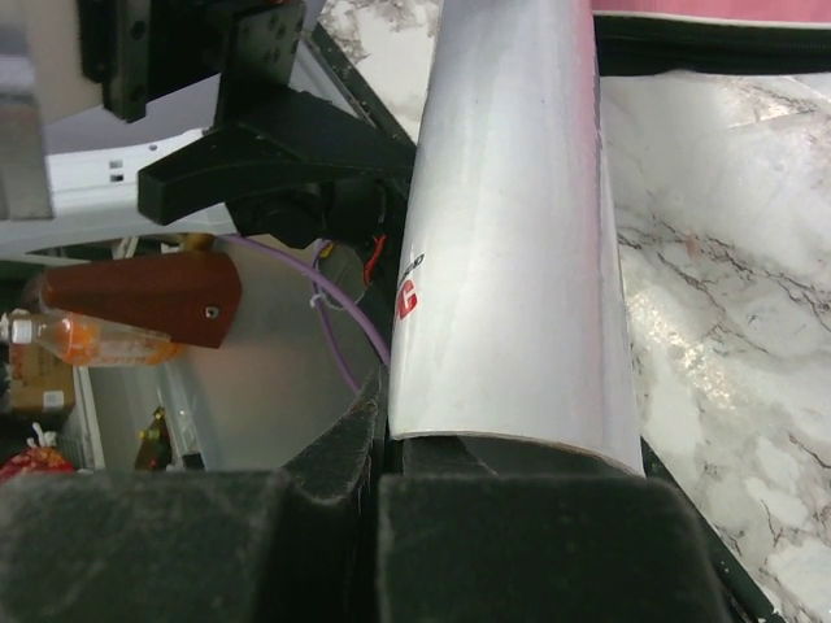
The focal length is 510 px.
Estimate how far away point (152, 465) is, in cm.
195.1
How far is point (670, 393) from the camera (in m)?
0.283
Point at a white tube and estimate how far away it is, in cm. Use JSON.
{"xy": [512, 344], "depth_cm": 10.0}
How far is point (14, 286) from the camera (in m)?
2.282
